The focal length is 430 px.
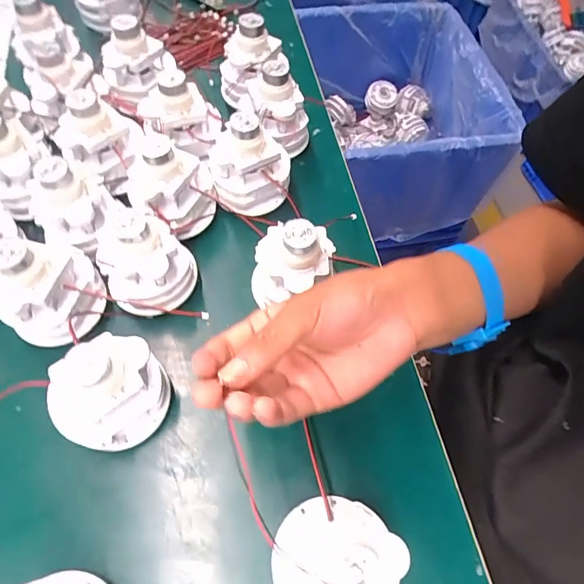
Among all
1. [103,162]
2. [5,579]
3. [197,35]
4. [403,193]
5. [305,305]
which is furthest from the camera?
[403,193]

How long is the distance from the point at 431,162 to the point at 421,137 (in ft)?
0.975

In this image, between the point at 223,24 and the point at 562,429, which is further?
the point at 223,24

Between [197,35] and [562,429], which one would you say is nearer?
[562,429]

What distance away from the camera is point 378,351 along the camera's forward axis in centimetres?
25.1

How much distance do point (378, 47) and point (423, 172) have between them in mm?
386

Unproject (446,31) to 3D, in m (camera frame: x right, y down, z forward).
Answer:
(0.321, -0.543, 0.900)

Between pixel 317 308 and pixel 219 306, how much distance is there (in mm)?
158

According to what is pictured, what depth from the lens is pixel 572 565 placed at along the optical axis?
0.857ft

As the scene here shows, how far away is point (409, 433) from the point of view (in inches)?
12.72

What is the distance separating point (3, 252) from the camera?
0.896 ft

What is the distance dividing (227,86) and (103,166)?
0.520 ft

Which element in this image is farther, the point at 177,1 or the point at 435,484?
the point at 177,1

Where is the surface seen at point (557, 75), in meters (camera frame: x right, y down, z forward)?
(0.785, -0.640, 1.276)

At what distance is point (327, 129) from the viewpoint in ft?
1.538

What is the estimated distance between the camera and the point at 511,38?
1.378 meters

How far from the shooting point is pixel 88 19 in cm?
51.3

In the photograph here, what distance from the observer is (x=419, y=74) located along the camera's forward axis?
39.38 inches

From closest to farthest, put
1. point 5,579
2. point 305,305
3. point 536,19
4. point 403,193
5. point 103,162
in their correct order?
1. point 305,305
2. point 5,579
3. point 103,162
4. point 403,193
5. point 536,19

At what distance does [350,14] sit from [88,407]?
955 millimetres

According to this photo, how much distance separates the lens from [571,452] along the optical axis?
277 mm

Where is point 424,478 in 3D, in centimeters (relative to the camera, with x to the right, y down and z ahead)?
(9.6, 13.5, 31.2)

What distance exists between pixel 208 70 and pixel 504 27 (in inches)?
61.91
